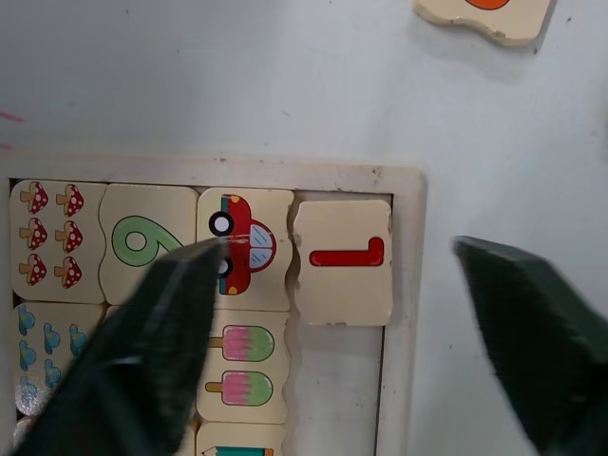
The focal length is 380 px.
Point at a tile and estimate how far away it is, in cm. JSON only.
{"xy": [343, 237], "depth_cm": 10.8}
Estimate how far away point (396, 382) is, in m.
0.12
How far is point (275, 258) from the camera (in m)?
0.11
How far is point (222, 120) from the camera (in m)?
0.11
